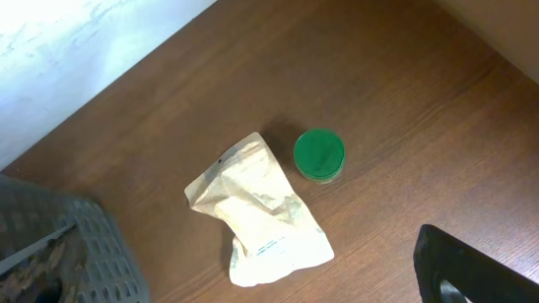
Lateral offset direction of the white pouch near <240, 191> relative to the TCP: left or right? Reply in plain English. With the gripper as reference, the white pouch near <240, 191> sits to the left.
How far ahead of your fingertips is the small green-lidded jar near <319, 150>, counting only the way the gripper faces? (Unit: m) Reply in plain English. The small green-lidded jar near <319, 150> lies ahead of the gripper tips, along the gripper axis, by 0.29 meters.
What lateral offset do the fingertips have to make up to be aligned with the small green-lidded jar near <319, 150>? (Unit: m) Reply in plain English. Seen from the wrist camera, the small green-lidded jar near <319, 150> is offset from the fingertips by 0.09 meters right.
